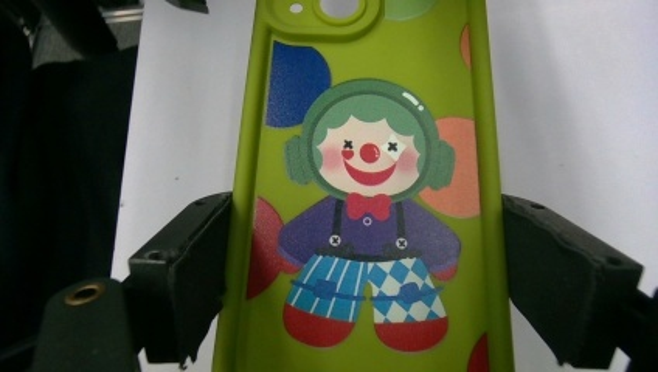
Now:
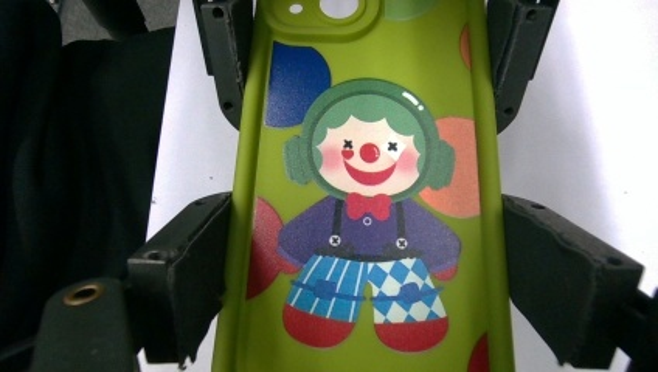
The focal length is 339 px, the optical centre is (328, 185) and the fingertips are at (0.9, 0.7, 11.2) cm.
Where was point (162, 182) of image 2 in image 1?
[129, 185]
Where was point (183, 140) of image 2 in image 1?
[149, 145]
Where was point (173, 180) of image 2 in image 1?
[140, 183]
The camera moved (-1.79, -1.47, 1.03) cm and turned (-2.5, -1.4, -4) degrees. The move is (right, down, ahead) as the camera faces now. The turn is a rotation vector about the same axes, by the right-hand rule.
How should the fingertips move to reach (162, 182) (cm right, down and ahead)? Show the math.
Same point in image 1: (129, 185)
Lens distortion: small
With the camera's turn undone = (129, 185) rotated by (2.5, 1.4, 4) degrees = (141, 157)
Parallax in y = 157 - 182 = -25 px
Pixels from centre = 157 - 185 = -28 px
Depth = (focal length × move down - pixels from centre × move ahead) / parallax = (339 × (-1.47) - (-28) × 1.03) / (-25) = (-498.33 - (-28.84)) / (-25) = -469.49 / (-25) = 18.8 cm
Right of the camera = (x - centre x) × depth / focal length = (162 - 328) × 18.8 / 339 = -9.2 cm
Down from the camera = (y - centre y) × depth / focal length = (182 - 185) × 18.8 / 339 = -0.2 cm
From the fingertips = (right, down, depth) - fingertips = (-9.2, -0.2, 18.8) - (0.9, 0.7, 11.2) = (-10.1, -0.9, 7.6) cm
If I closed now, would that point be between the fingertips? no
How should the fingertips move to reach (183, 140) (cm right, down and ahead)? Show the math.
Same point in image 1: (149, 145)
Lens distortion: small
With the camera's turn undone = (149, 145) rotated by (2.5, 1.4, 4) degrees = (162, 118)
Parallax in y = 118 - 140 = -22 px
Pixels from centre = 118 - 185 = -67 px
Depth = (focal length × move down - pixels from centre × move ahead) / parallax = (339 × (-1.47) - (-67) × 1.03) / (-22) = (-498.33 - (-69.01)) / (-22) = -429.32 / (-22) = 19.5 cm
Right of the camera = (x - centre x) × depth / focal length = (183 - 328) × 19.5 / 339 = -8.3 cm
Down from the camera = (y - centre y) × depth / focal length = (140 - 185) × 19.5 / 339 = -2.6 cm
From the fingertips = (right, down, depth) - fingertips = (-8.3, -2.6, 19.5) - (0.9, 0.7, 11.2) = (-9.2, -3.3, 8.3) cm
If I closed now, would that point be between the fingertips? no
